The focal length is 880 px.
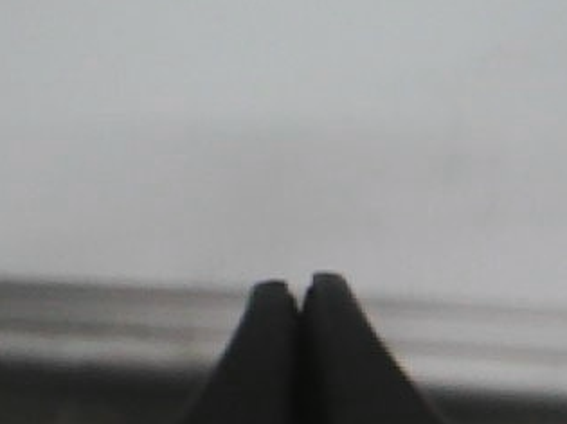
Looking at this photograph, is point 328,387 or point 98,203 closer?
point 328,387

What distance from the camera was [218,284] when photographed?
211mm

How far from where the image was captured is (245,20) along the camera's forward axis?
21.8 cm

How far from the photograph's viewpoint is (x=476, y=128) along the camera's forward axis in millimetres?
209

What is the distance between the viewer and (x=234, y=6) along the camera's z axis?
0.218 metres

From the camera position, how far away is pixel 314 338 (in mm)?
97

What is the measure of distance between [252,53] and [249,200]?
0.121ft

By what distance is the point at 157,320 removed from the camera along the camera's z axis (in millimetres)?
211

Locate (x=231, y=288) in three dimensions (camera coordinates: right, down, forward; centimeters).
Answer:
(-1.2, 1.8, 21.1)

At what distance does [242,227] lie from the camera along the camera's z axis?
21.3 centimetres

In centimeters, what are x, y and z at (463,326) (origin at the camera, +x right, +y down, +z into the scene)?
(4.1, 2.6, 20.3)

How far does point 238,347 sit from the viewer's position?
96 mm

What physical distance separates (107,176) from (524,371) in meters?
0.108

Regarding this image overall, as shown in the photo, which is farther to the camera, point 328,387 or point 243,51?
point 243,51

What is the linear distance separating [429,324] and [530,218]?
0.034 metres

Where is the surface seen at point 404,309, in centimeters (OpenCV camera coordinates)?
(2.8, 2.2, 20.6)

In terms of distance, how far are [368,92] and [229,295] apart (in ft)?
0.193

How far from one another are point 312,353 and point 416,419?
0.016 metres

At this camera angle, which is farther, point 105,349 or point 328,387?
point 105,349

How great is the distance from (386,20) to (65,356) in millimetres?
110

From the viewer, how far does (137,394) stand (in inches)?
8.31
